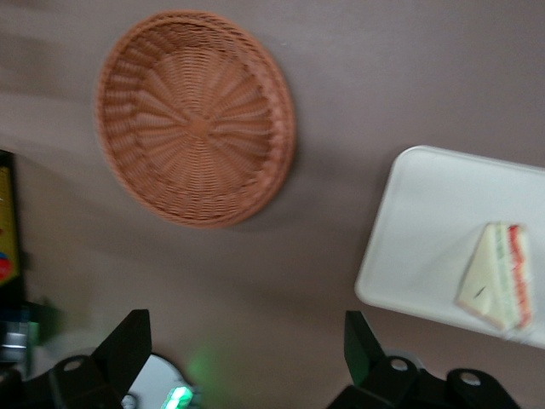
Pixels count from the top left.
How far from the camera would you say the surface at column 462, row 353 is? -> The surface at column 462, row 353 sits about 55.5 centimetres away.
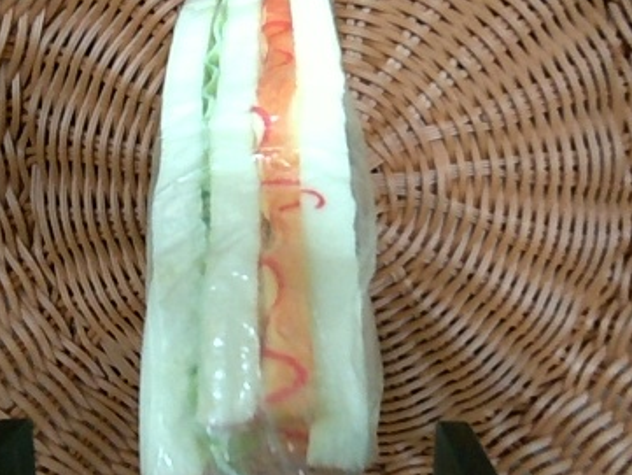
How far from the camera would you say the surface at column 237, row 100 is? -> The surface at column 237, row 100 sits about 17.5 centimetres away.
